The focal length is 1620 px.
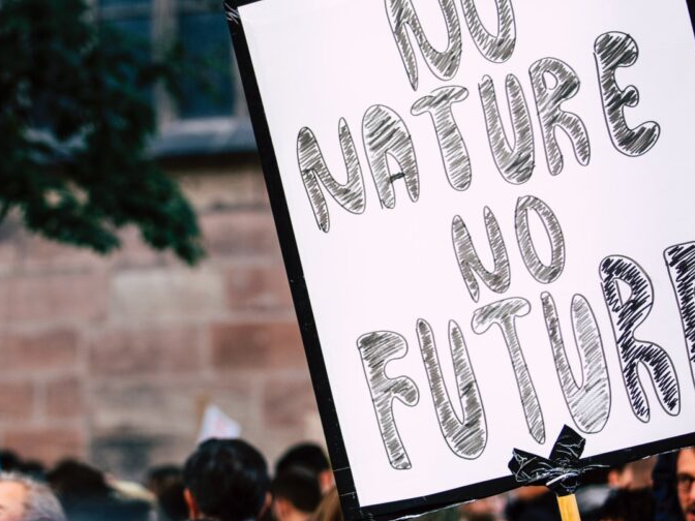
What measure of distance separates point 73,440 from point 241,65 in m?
9.33

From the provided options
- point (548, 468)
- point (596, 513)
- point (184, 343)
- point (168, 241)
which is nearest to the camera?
point (548, 468)

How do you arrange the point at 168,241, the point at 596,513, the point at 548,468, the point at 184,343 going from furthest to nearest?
the point at 184,343 > the point at 168,241 > the point at 596,513 > the point at 548,468

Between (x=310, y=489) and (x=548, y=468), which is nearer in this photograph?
(x=548, y=468)

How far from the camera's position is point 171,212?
348 inches

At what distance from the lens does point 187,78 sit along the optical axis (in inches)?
381

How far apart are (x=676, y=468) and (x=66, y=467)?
3.06 metres

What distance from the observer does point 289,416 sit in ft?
39.3

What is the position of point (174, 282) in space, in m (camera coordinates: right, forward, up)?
(-1.33, 12.36, -0.17)

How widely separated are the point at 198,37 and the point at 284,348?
2733 mm

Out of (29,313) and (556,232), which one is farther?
(29,313)

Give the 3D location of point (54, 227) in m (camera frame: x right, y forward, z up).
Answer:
(-1.55, 8.47, 0.17)

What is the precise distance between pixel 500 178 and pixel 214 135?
29.6 ft

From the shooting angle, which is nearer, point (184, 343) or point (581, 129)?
point (581, 129)

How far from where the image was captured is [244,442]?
199 inches

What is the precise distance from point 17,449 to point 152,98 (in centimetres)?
296

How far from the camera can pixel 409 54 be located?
3550 mm

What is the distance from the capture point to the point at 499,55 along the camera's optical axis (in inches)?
140

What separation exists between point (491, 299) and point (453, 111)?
0.42 m

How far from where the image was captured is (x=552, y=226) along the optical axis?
3463 mm

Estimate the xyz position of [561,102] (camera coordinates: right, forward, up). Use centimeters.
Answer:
(46, 352, 34)

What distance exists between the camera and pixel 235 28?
11.6 ft

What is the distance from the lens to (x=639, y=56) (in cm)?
349
